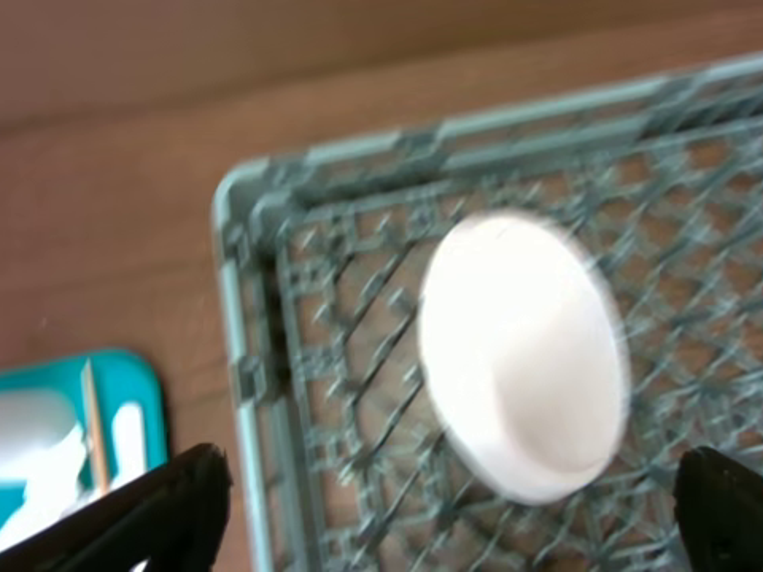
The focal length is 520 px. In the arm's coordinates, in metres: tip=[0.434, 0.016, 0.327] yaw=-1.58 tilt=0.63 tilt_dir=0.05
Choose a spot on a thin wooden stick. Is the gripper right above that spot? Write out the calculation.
Thin wooden stick: at (97, 444)
Spot straight below the gripper: (469, 408)
Gap right in the image ≈ -0.302 m
Gap up in the image ≈ -0.033 m
Image right, in the arm's axes = (cos(yaw), sin(yaw)) = (cos(-1.58), sin(-1.58)) = (-0.009, -1.000)
Image up, in the arm's axes = (-sin(yaw), cos(yaw)) = (1.000, -0.009)
Move = gap right × image right + gap up × image up = -0.302 × (-0.009, -1.000) + (-0.033) × (1.000, -0.009) = (-0.030, 0.302) m
Target = tip + move = (0.434, 0.016) + (-0.030, 0.302) = (0.404, 0.318) m
Distance to move = √((-0.030)² + 0.302²) = 0.303 m
Lined up (within 0.02 m)? 0.303 ≥ 0.02, so no
